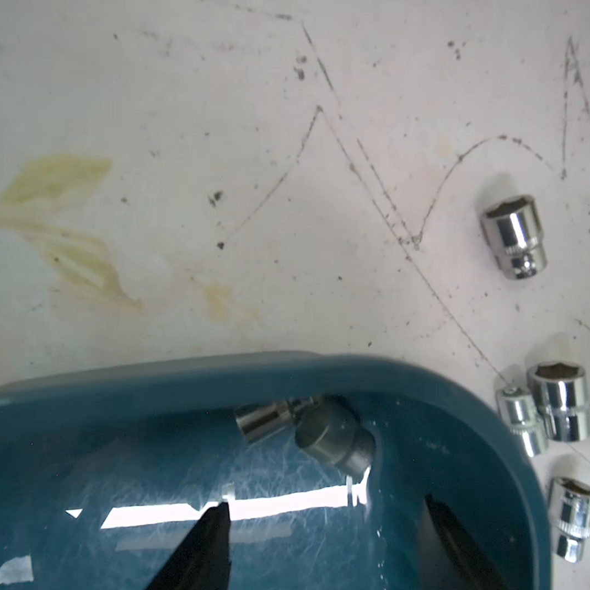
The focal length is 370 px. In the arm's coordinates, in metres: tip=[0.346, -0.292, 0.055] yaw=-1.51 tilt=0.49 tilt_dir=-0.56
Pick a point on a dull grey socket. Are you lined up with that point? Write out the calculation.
Dull grey socket: at (334, 439)
Spot straight below the gripper: (295, 461)
Offset right in the picture ≈ 0.009 m
Offset up in the picture ≈ 0.012 m
Picture right, in the arm's axes = (cos(yaw), sin(yaw)) = (cos(-1.51), sin(-1.51)) = (0.061, -0.998)
Picture up, in the arm's axes = (-sin(yaw), cos(yaw)) = (0.998, 0.061)
Move = offset right × picture right + offset up × picture up = 0.009 × (0.061, -0.998) + 0.012 × (0.998, 0.061) = (0.013, -0.008) m
Target = tip + move = (0.346, -0.292) + (0.013, -0.008) = (0.359, -0.300) m
Distance to move = √(0.013² + (-0.008)²) = 0.015 m
Lined up (within 0.02 m)? 0.015 < 0.02, so yes
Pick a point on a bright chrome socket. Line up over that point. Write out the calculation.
Bright chrome socket: at (268, 421)
Spot straight below the gripper: (295, 461)
Offset right in the picture ≈ -0.010 m
Offset up in the picture ≈ 0.016 m
Picture right, in the arm's axes = (cos(yaw), sin(yaw)) = (cos(-1.51), sin(-1.51)) = (0.061, -0.998)
Picture up, in the arm's axes = (-sin(yaw), cos(yaw)) = (0.998, 0.061)
Move = offset right × picture right + offset up × picture up = -0.010 × (0.061, -0.998) + 0.016 × (0.998, 0.061) = (0.015, 0.011) m
Target = tip + move = (0.346, -0.292) + (0.015, 0.011) = (0.361, -0.281) m
Distance to move = √(0.015² + 0.011²) = 0.019 m
Lined up before the move (within 0.02 m)? 0.019 < 0.02, so yes
